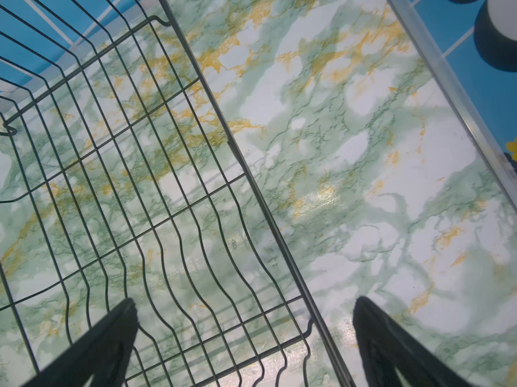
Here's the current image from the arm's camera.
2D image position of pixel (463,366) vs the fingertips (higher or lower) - lower
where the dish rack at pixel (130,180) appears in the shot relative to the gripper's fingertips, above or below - above
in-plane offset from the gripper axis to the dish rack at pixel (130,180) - 14 cm to the left, 4 cm down
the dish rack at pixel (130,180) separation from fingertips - 25 cm
